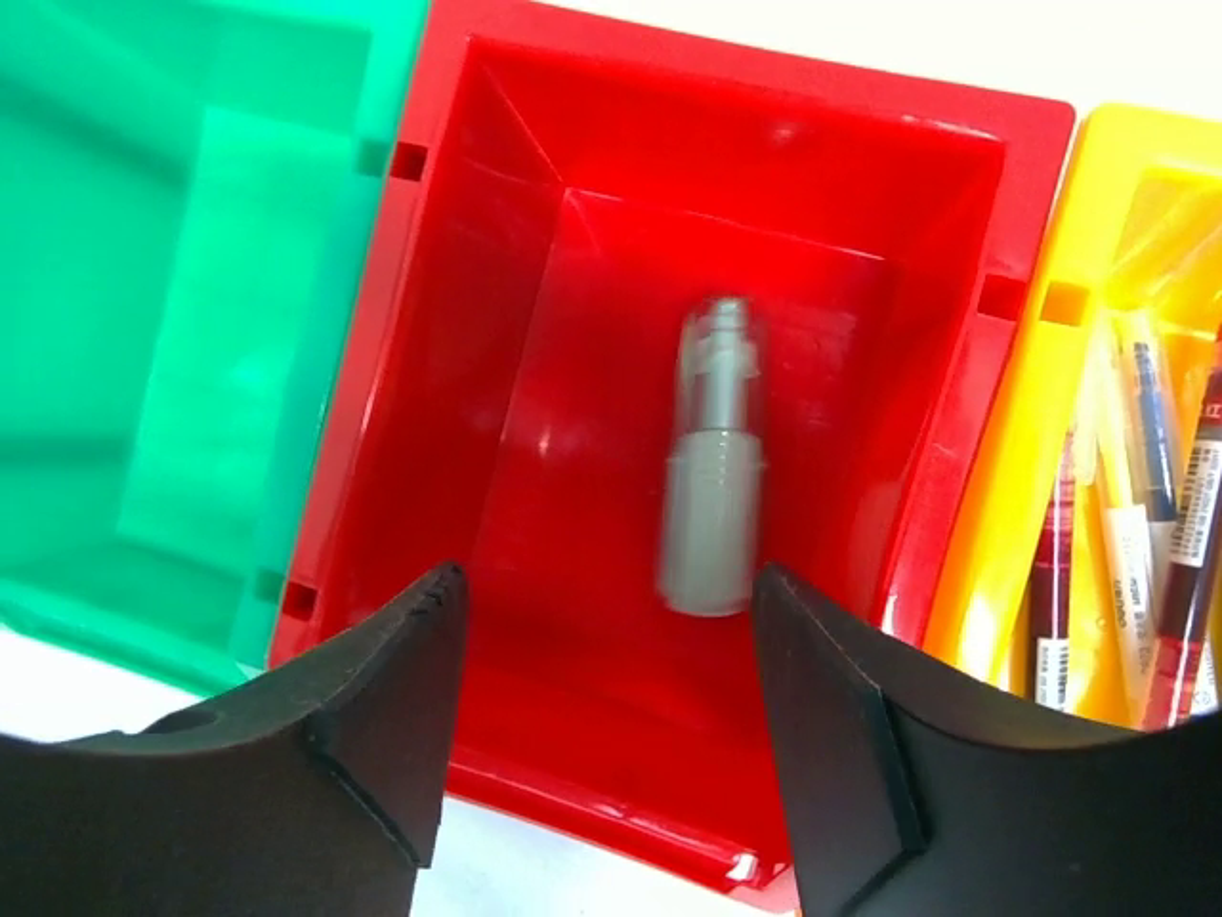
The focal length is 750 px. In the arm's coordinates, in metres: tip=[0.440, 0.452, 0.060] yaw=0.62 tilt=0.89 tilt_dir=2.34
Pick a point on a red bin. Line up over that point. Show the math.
Red bin: at (600, 172)
Where the gripper would land: (652, 554)
Offset right in the image ~ -0.010 m
Offset up in the image ~ 0.099 m
Image right, in the arm's axes = (cos(yaw), sin(yaw)) = (cos(0.62), sin(0.62)) = (0.814, 0.581)
Image up, in the arm's axes = (-sin(yaw), cos(yaw)) = (-0.581, 0.814)
Move = offset right * image right + offset up * image up = -0.010 * (0.814, 0.581) + 0.099 * (-0.581, 0.814) = (-0.066, 0.075) m
New position = tip + move = (0.440, 0.452) + (-0.066, 0.075) = (0.374, 0.527) m
Length of the move = sqrt((-0.066)**2 + 0.075**2) = 0.100 m
Already lined up (within 0.02 m)? 0.100 >= 0.02, so no
